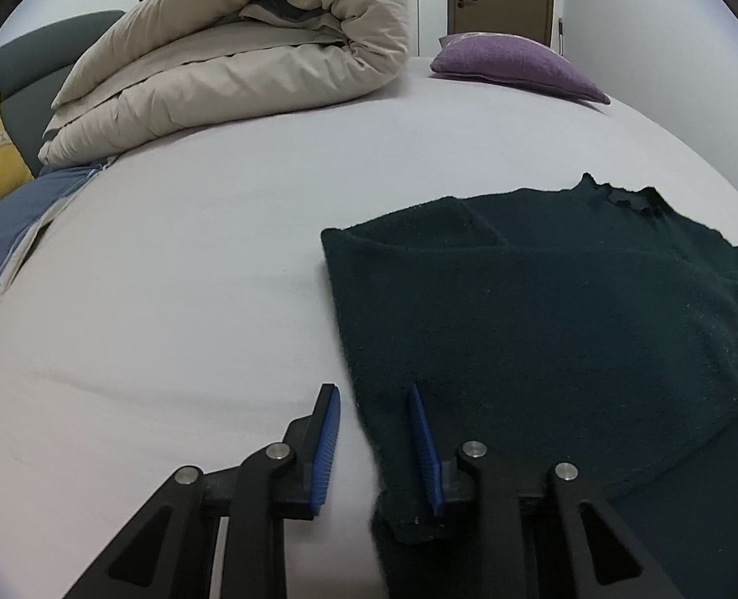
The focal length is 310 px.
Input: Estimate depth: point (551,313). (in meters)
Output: The depth is 0.128 meters.
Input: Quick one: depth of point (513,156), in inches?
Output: Close to 10.4 inches.
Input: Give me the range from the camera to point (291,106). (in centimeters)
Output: Roughly 39.9 centimeters.
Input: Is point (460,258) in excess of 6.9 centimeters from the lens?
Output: yep
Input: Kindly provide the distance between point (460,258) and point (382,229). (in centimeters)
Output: Roughly 4.4 centimeters.
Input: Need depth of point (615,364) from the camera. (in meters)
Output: It's roughly 0.108 meters from the lens.
